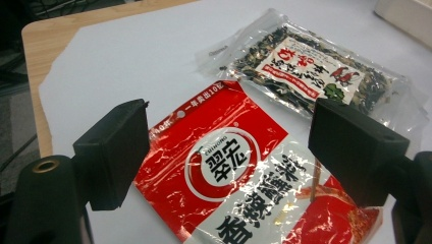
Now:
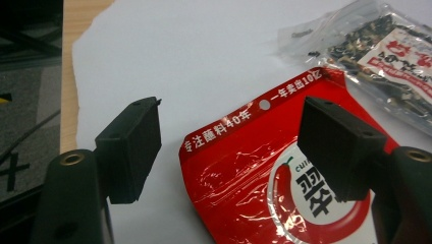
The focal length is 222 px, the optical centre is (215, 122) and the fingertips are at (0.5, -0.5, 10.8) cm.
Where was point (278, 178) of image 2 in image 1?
[192, 162]
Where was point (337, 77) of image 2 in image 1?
[233, 86]
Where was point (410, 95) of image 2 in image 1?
[286, 90]
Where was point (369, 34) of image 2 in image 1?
[266, 45]
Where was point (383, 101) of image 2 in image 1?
[271, 96]
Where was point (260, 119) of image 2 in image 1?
[178, 124]
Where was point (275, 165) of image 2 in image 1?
[190, 153]
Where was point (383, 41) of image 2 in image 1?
[276, 49]
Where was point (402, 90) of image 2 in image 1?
[281, 88]
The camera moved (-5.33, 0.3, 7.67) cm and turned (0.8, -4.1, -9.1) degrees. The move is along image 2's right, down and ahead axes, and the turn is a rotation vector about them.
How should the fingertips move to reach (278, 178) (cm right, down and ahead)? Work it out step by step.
Same point in image 1: (192, 162)
Lens distortion: small
With the camera's turn undone = (192, 162) rotated by (-0.8, 4.1, 9.1) degrees = (202, 162)
Parallax in x = 202 − 278 = -76 px
Pixels from centre = 202 − 215 = -13 px
Depth = (focal length × move right − pixels from centre × move ahead) ÷ parallax = (222 × (-5.33) − (-13) × 7.67) ÷ (-76) = (-1183.26 − (-99.71)) ÷ (-76) = -1083.55 ÷ (-76) = 14.3 cm
Right of the camera = (x − centre x) × depth ÷ focal length = (278 − 215) × 14.3 ÷ 222 = 4.1 cm
Down from the camera = (y − centre y) × depth ÷ focal length = (178 − 122) × 14.3 ÷ 222 = 3.6 cm
From the fingertips = (right, down, depth) − fingertips = (4.1, 3.6, 14.3) − (0.5, -0.5, 10.8) = (3.6, 4.1, 3.5) cm
Would the fingertips close on that exact spot? no
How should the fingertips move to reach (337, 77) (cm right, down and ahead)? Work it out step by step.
Same point in image 1: (233, 86)
Lens distortion: small
With the camera's turn undone = (233, 86) rotated by (-0.8, 4.1, 9.1) degrees = (254, 93)
Parallax in x = 254 − 337 = -83 px
Pixels from centre = 254 − 215 = 39 px
Depth = (focal length × move right − pixels from centre × move ahead) ÷ parallax = (222 × (-5.33) − 39 × 7.67) ÷ (-83) = (-1183.26 − 299.13) ÷ (-83) = -1482.39 ÷ (-83) = 17.9 cm
Right of the camera = (x − centre x) × depth ÷ focal length = (337 − 215) × 17.9 ÷ 222 = 9.8 cm
Down from the camera = (y − centre y) × depth ÷ focal length = (77 − 122) × 17.9 ÷ 222 = -3.6 cm
From the fingertips = (right, down, depth) − fingertips = (9.8, -3.6, 17.9) − (0.5, -0.5, 10.8) = (9.3, -3.1, 7.1) cm
Would the fingertips close on that exact spot? no
